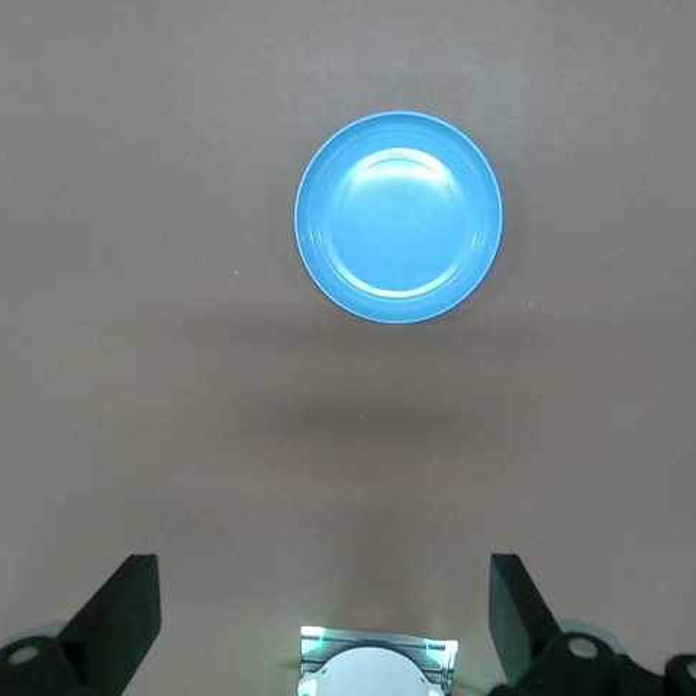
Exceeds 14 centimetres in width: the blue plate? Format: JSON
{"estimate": true}

